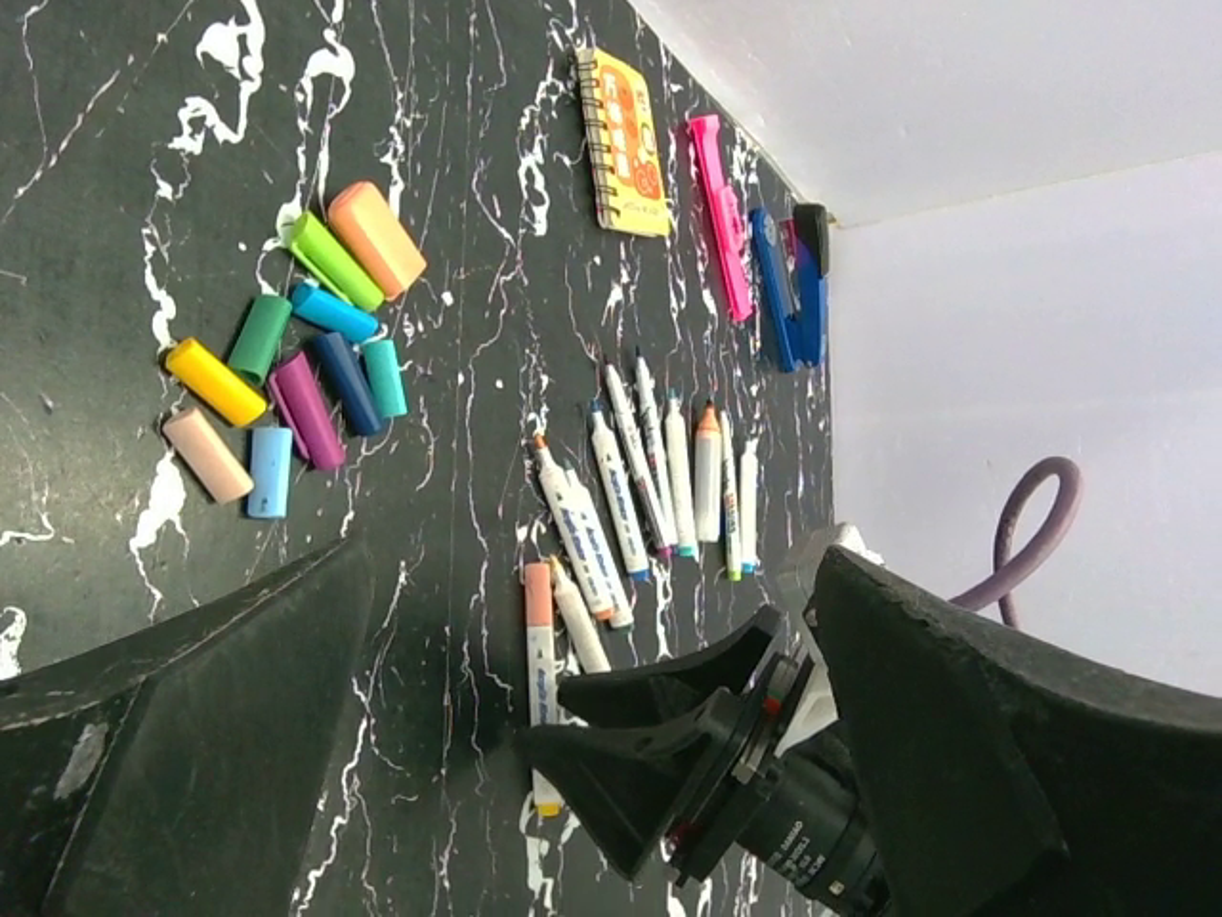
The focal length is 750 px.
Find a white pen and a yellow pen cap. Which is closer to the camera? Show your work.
White pen: at (625, 421), depth ~ 44.7 cm
Yellow pen cap: at (193, 363), depth ~ 22.9 cm
Comparison: 22.9 < 44.7
Answer: yellow pen cap
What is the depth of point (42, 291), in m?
0.203
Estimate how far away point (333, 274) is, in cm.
27.6
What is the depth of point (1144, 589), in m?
0.702
